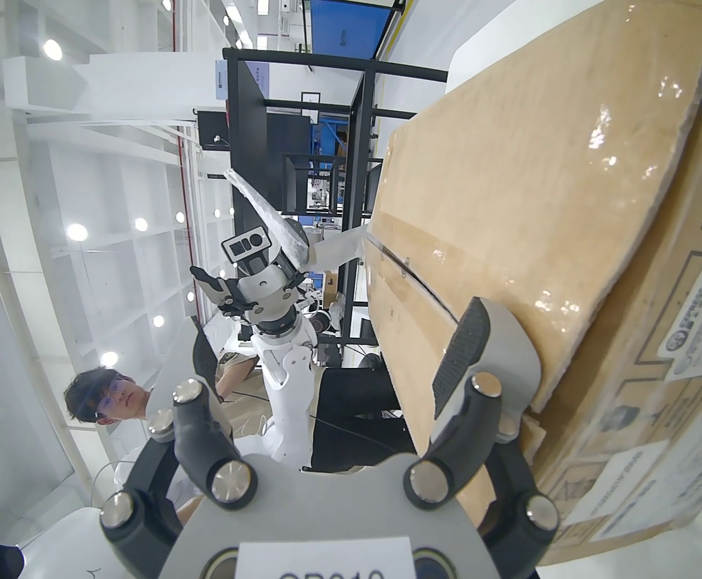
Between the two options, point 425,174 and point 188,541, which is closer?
point 188,541

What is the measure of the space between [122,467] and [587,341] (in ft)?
2.143

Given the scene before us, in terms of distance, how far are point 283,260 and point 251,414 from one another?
25.17 inches

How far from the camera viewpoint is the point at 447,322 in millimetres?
137

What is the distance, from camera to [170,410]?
0.074 m

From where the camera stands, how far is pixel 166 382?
3.20 inches

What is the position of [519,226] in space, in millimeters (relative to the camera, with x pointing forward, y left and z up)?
(89, -59, 20)

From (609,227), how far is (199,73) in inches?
170.47

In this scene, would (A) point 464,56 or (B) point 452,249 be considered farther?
(A) point 464,56

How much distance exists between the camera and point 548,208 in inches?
3.05

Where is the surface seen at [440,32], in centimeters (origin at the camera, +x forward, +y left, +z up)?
(155.4, -59.3, 159.9)

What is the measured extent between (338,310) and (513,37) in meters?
0.767

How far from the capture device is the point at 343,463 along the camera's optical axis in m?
0.792

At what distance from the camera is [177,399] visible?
0.238 ft

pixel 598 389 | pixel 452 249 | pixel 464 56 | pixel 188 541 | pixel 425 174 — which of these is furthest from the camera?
pixel 464 56

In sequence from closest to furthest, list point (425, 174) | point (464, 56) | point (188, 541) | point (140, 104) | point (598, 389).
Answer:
point (188, 541) → point (598, 389) → point (425, 174) → point (464, 56) → point (140, 104)

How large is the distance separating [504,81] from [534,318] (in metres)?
0.097

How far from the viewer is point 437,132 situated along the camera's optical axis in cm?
16.4

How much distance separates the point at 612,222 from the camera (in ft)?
0.207

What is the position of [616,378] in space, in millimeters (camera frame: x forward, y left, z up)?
(68, -74, -25)

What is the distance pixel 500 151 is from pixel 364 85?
70.9cm

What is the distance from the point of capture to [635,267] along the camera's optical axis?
6.2 cm

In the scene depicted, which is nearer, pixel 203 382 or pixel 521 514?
pixel 521 514
